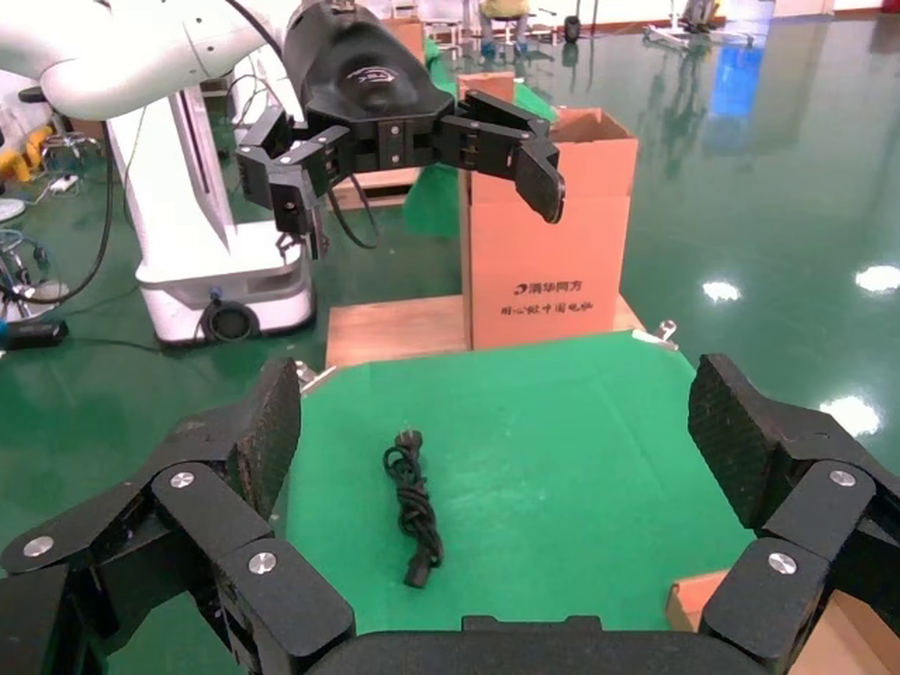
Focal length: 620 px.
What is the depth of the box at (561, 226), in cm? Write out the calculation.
Actual size ≈ 40.5 cm
Edge pixels: (464, 231), (626, 224)
Apparent size = sqrt((626 - 464)^2 + (231 - 224)^2) = 162 px
Depth = focal length * actual size / apparent size = 620 * 40.5 / 162 = 155.0 cm
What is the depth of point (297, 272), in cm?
232.1
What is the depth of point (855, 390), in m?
1.72
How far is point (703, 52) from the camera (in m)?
5.05
